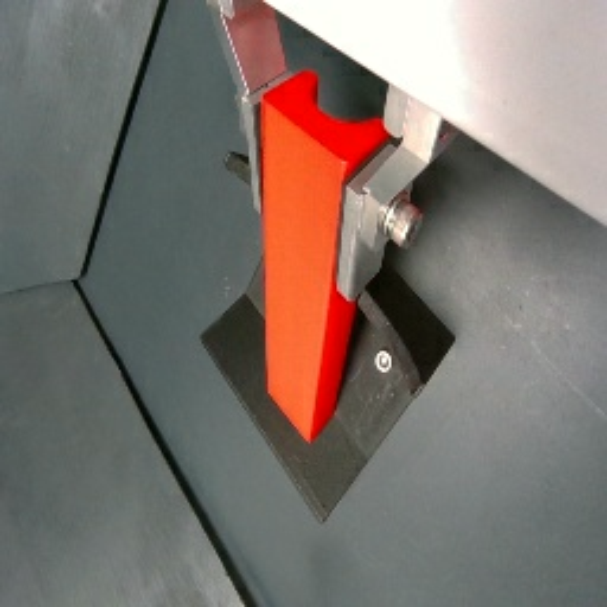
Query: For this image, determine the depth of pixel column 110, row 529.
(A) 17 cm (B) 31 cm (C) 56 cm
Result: B
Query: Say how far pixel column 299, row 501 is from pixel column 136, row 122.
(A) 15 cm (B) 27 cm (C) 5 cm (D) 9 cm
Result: B
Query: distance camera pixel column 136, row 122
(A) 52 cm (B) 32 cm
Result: B
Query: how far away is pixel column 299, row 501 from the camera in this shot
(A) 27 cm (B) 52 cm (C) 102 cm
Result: A
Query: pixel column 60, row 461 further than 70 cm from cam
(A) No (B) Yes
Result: A
